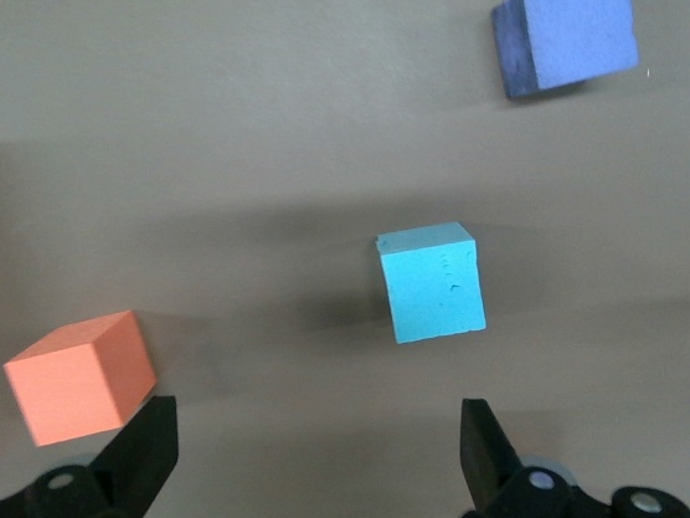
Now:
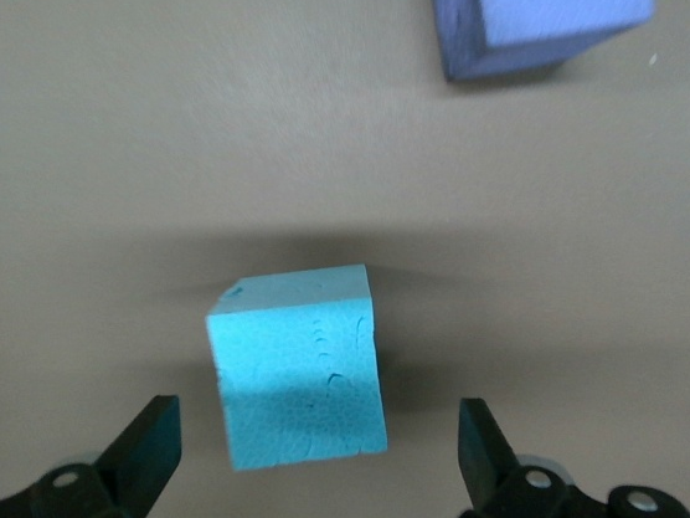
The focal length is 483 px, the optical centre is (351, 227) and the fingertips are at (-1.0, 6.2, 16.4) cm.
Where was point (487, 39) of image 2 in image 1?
[538, 85]
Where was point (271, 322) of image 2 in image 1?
[417, 257]
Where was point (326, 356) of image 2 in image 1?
[450, 274]
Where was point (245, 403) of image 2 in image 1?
[403, 304]
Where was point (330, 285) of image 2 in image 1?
[442, 234]
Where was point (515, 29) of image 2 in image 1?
[555, 78]
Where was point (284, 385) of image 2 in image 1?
[426, 293]
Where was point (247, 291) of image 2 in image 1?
[391, 241]
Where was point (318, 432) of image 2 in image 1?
[445, 319]
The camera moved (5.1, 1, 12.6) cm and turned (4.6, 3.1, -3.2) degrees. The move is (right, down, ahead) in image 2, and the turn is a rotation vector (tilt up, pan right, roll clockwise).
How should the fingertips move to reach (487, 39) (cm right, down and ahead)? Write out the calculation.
Same point in image 1: (538, 85)
Lens distortion: small
Corrected for the turn = (538, 85) rotated by (-4.6, -3.1, 3.2) degrees = (512, 138)
Disparity in y = 138 − 39 = 99 px
Pixels from centre = 138 − 227 = -89 px
Depth = (focal length × move down − pixels from centre × move ahead) / disparity = (483 × 1 − (-89) × 12.6) / 99 = (483 − (-1121.4)) / 99 = 1604.4 / 99 = 16.2 cm
Right of the camera = (x − centre x) × depth / focal length = (487 − 351) × 16.2 / 483 = 4.6 cm
Down from the camera = (y − centre y) × depth / focal length = (39 − 227) × 16.2 / 483 = -6.3 cm
From the fingertips = (right, down, depth) − fingertips = (4.6, -6.3, 16.2) − (-1.0, 6.2, 16.4) = (5.6, -12.5, -0.2) cm
Between the fingers? no
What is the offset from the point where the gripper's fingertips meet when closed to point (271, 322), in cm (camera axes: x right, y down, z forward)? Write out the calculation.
Same point in image 1: (417, 257)
Lens distortion: small
Corrected for the turn = (417, 257) rotated by (-4.6, -3.1, 3.2) degrees = (388, 299)
Disparity in x = 388 − 271 = 117 px
Pixels from centre = 388 − 351 = 37 px
Depth = (focal length × move right − pixels from centre × move ahead) / disparity = (483 × 5.1 − 37 × 12.6) / 117 = (2463.3 − 466.2) / 117 = 1997.1 / 117 = 17.1 cm
Right of the camera = (x − centre x) × depth / focal length = (271 − 351) × 17.1 / 483 = -2.8 cm
Down from the camera = (y − centre y) × depth / focal length = (322 − 227) × 17.1 / 483 = 3.4 cm
From the fingertips = (right, down, depth) − fingertips = (-2.8, 3.4, 17.1) − (-1.0, 6.2, 16.4) = (-1.8, -2.8, 0.7) cm
Between the fingers? no
